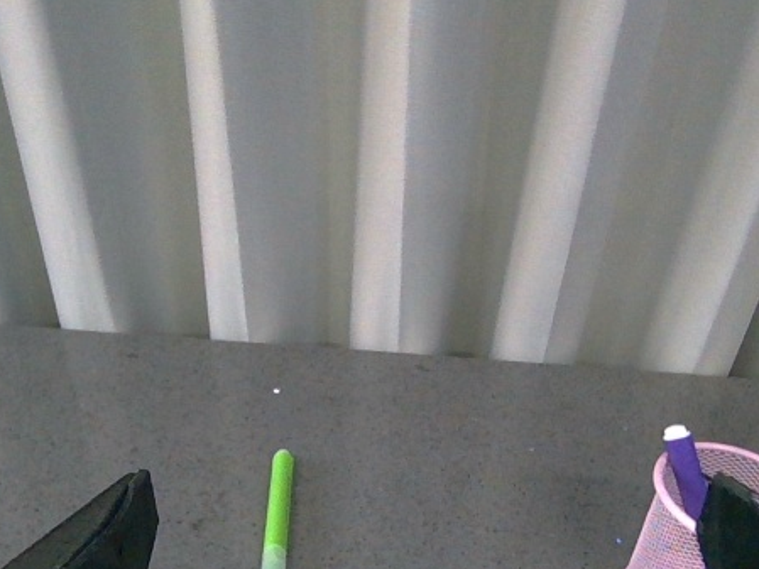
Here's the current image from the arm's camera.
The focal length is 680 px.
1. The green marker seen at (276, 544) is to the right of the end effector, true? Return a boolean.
False
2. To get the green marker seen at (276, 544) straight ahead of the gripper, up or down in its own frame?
You'd move down.
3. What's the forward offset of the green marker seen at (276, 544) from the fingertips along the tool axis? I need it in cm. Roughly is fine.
Around 25 cm to go.
